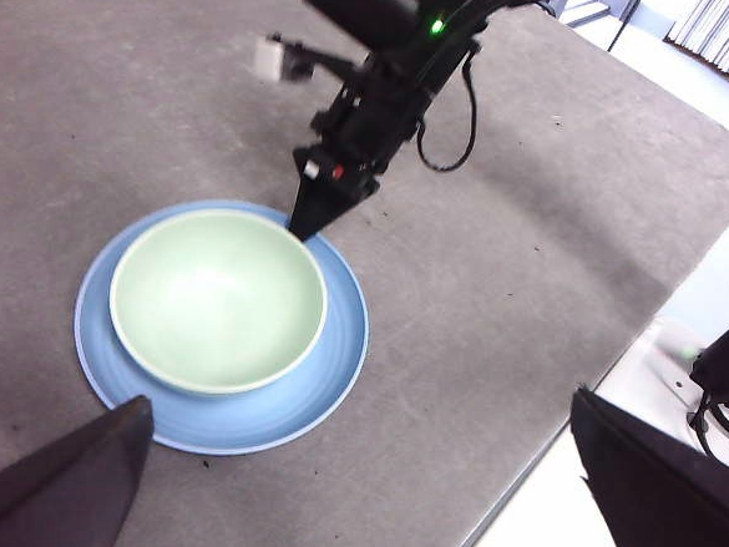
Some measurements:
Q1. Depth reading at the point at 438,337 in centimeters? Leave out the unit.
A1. 49.1

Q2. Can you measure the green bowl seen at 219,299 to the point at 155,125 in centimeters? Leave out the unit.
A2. 23.9

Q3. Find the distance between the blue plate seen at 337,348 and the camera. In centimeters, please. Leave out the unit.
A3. 44.9

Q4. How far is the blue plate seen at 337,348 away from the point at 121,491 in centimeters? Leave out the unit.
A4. 34.1

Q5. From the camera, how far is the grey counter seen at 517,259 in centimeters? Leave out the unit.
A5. 57.8

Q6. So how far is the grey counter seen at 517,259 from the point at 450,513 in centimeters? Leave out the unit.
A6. 27.5

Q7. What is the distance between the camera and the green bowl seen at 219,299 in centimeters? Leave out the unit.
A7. 45.1

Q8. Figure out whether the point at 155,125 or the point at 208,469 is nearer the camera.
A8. point at 208,469

